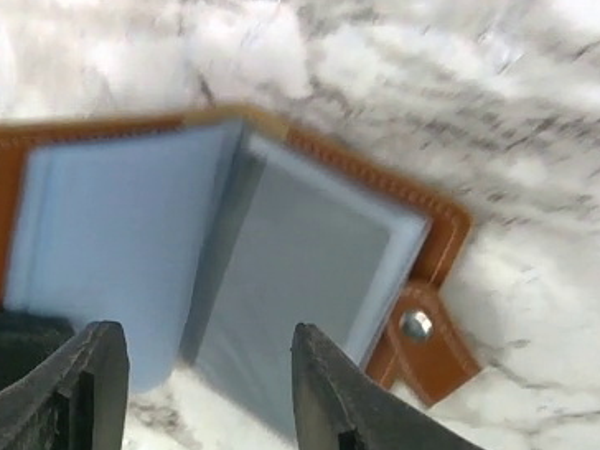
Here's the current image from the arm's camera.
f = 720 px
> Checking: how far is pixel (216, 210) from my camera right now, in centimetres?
Maybe 22.5 centimetres.
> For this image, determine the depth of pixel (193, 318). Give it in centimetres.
Estimated at 24.4 centimetres.
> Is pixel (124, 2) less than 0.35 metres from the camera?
yep
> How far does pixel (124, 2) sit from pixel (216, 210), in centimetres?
approx 7.8 centimetres
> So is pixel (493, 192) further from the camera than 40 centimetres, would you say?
nope
